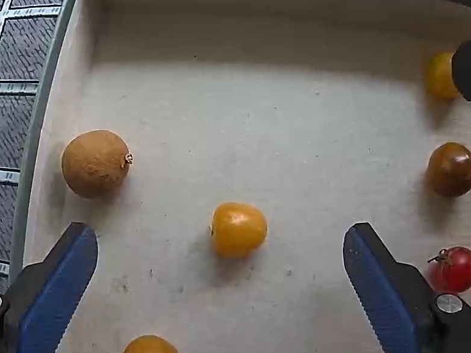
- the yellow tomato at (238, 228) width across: 0.020 meters
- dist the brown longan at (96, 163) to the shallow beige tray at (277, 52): 0.087 meters
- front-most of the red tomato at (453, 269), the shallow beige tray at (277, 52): The red tomato
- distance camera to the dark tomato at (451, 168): 0.124 meters
